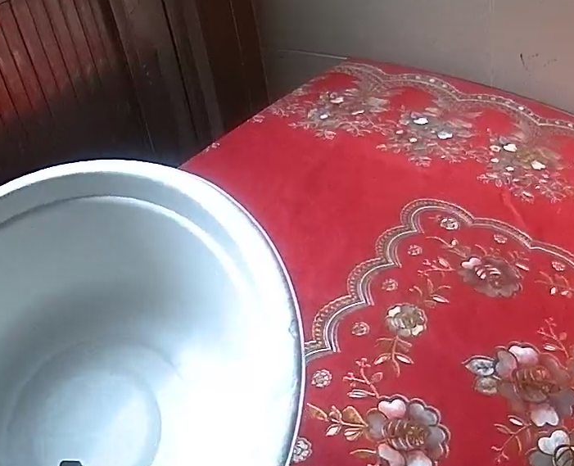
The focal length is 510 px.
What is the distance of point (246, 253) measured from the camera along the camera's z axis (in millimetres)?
130

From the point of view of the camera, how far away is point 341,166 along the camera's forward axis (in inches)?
18.24

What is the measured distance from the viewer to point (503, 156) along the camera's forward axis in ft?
1.55

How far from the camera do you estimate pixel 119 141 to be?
68.0 centimetres

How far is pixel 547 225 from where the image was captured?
1.271ft

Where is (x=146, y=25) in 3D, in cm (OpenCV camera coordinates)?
(-17.8, -30.1, 65.7)

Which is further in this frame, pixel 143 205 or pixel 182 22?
pixel 182 22

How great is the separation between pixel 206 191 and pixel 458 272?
0.824 feet

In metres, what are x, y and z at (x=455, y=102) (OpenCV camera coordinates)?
(0.208, -0.162, 0.576)

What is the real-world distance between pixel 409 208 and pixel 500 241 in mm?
80

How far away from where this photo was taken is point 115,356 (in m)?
0.16

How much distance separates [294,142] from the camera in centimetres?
50.5

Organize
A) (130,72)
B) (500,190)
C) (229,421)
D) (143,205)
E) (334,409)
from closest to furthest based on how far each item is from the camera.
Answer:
(229,421) < (143,205) < (334,409) < (500,190) < (130,72)

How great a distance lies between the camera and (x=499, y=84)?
621mm

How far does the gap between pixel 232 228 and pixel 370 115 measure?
44.7cm

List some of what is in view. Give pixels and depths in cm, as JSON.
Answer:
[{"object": "red flowered tablecloth", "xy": [489, 297], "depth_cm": 32.5}]

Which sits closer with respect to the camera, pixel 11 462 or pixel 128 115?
pixel 11 462

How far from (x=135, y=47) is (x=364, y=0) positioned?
0.33 metres
